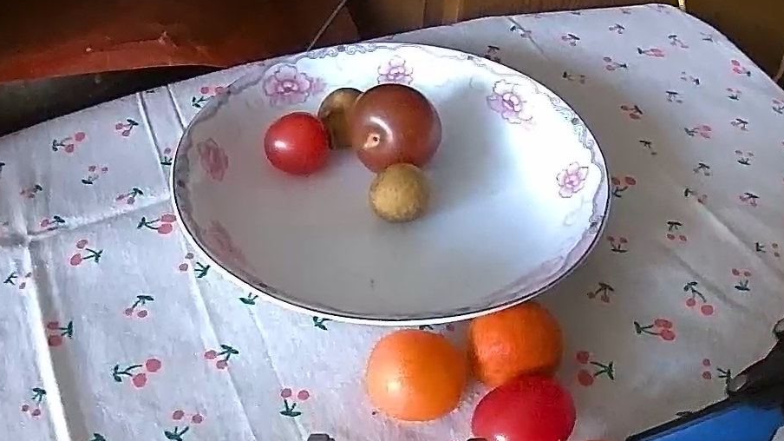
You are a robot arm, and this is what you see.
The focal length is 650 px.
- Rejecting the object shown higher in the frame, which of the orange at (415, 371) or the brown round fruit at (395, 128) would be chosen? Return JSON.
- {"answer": "the orange"}
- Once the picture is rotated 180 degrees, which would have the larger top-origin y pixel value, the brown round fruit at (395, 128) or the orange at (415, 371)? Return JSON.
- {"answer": "the brown round fruit"}
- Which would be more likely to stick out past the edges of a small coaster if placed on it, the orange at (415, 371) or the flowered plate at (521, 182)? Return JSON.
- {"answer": "the flowered plate"}
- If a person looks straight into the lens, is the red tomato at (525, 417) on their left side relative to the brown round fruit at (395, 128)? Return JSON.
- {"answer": "yes"}
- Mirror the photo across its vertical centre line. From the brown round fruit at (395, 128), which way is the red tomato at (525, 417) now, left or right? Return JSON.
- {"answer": "left"}
